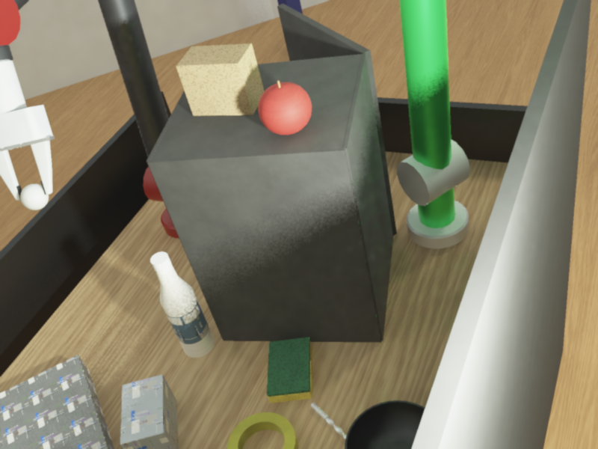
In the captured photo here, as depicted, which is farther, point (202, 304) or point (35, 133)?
point (202, 304)

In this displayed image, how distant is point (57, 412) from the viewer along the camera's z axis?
1.185 m

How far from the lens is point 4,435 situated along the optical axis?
1170 mm

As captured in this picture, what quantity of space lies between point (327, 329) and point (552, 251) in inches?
16.39

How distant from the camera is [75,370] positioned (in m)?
1.248

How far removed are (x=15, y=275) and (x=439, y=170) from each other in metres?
0.908

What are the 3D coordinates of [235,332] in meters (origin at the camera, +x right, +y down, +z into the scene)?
(-0.118, 0.199, 1.276)

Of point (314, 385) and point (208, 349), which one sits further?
point (208, 349)

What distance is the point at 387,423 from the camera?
1084mm

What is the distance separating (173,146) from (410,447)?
22.98 inches

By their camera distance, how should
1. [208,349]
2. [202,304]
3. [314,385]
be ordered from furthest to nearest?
[202,304] → [208,349] → [314,385]

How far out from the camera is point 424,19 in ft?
3.488

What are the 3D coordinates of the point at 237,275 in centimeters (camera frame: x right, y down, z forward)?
(-10.4, 8.5, 116.5)

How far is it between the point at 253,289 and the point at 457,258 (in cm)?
41.6

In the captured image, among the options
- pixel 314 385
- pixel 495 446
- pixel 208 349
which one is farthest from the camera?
pixel 208 349

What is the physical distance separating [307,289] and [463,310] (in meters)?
0.539

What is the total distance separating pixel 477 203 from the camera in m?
1.443

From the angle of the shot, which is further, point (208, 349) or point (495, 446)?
point (208, 349)

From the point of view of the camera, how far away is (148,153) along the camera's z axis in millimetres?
1443

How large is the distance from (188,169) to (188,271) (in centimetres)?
48.1

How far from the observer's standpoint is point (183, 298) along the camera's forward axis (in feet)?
3.912

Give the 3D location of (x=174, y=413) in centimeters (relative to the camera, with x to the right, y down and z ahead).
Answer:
(-21.2, 32.1, 117.9)

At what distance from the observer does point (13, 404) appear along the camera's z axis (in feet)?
3.995
